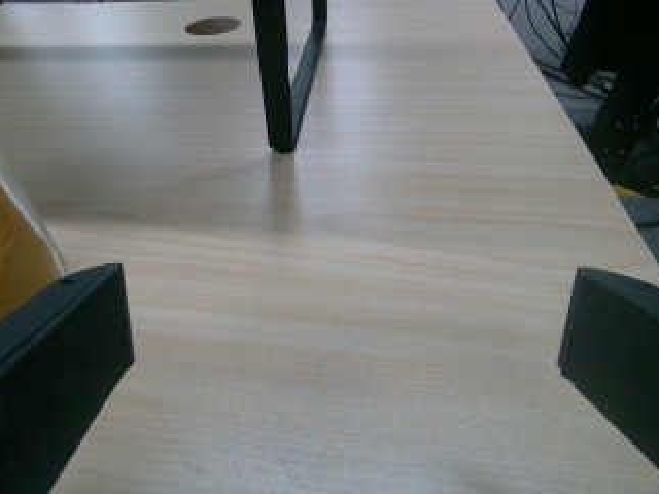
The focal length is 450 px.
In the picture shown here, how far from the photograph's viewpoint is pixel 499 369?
14.6 cm

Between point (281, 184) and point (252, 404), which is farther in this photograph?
point (281, 184)

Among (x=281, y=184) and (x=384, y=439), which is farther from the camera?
(x=281, y=184)

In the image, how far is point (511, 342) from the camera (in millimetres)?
154

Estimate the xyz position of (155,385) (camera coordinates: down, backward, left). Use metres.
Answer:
(0.046, -0.143, 0.057)

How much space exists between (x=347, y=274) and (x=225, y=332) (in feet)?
0.17

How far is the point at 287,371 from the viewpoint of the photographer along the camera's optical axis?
0.490ft

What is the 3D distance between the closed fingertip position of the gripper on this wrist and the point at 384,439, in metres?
0.05

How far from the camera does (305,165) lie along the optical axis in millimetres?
238

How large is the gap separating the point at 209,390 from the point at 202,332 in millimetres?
23

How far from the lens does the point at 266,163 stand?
239 mm

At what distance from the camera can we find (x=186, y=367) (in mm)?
149

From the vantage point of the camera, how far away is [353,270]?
0.18 m

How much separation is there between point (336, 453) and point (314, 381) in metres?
0.03

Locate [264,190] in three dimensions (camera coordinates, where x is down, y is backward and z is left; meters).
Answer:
(-0.028, -0.221, 0.032)

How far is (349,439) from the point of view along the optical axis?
0.13 meters

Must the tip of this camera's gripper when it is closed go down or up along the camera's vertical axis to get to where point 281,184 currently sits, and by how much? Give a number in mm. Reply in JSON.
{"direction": "up", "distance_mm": 38}

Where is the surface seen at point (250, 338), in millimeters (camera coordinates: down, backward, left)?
(33, -158, 28)

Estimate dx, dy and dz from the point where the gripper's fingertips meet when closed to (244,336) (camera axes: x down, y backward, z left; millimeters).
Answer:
(26, -46, 32)

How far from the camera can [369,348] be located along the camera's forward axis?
0.504 feet

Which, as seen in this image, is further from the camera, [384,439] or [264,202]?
[264,202]

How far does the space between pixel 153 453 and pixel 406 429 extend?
7.4 centimetres
